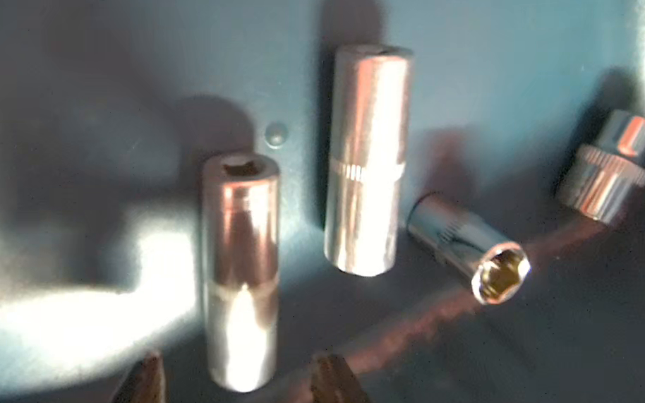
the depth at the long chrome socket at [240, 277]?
Its depth is about 0.103 m.
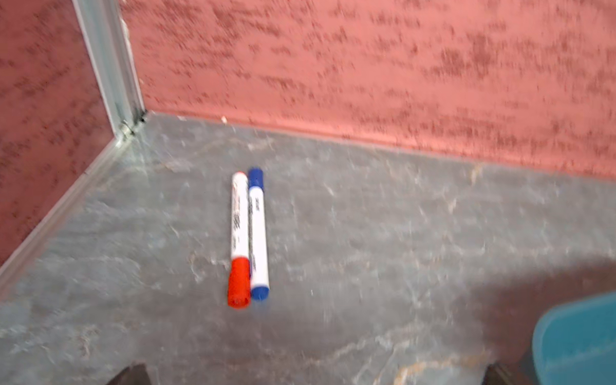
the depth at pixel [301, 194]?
Its depth is about 0.381 m.
